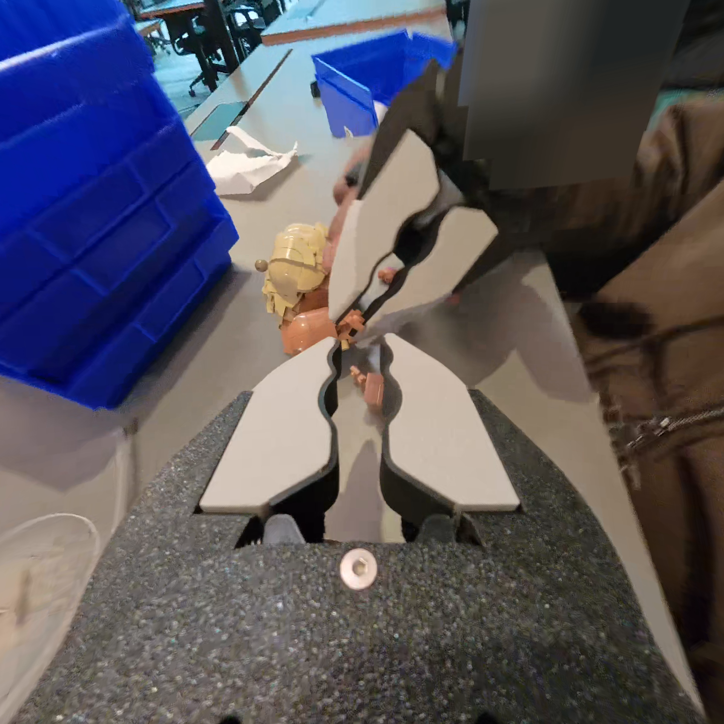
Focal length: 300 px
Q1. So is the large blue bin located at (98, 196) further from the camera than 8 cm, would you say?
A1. Yep

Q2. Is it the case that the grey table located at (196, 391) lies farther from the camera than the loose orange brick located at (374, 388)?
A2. Yep

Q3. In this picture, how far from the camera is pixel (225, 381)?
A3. Approximately 24.8 cm

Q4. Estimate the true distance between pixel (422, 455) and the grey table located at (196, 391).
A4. Approximately 22.6 cm

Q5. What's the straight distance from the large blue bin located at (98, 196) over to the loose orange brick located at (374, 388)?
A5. Approximately 21.1 cm

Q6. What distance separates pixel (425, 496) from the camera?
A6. Approximately 6.6 cm

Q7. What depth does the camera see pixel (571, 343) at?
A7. Approximately 23.1 cm

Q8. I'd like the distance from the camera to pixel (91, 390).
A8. Approximately 20.6 cm

